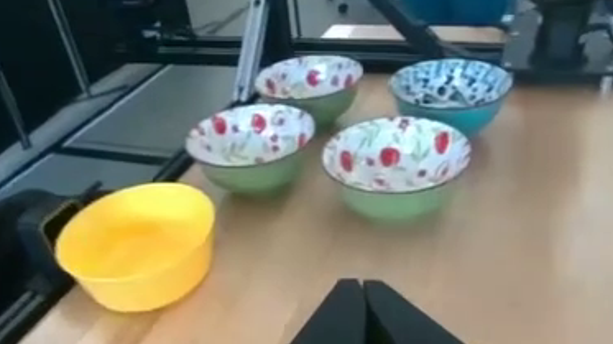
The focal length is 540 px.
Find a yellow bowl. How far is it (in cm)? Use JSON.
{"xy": [133, 247], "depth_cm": 45.2}
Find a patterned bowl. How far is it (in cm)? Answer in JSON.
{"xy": [247, 144], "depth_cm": 55.1}
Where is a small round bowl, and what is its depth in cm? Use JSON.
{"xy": [396, 158], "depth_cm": 50.1}
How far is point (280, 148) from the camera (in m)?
0.545
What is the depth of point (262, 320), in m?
0.377
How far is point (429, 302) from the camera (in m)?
0.377
